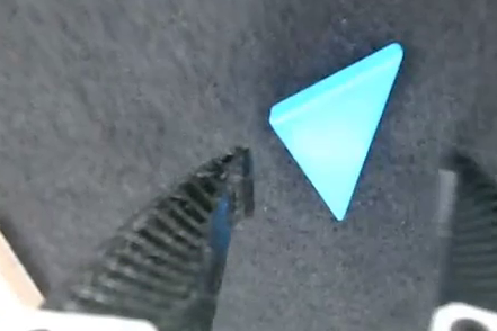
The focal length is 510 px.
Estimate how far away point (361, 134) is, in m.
0.118
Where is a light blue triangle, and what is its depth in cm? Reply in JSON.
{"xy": [336, 124], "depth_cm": 11.8}
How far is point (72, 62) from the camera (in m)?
0.123
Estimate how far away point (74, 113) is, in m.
0.128
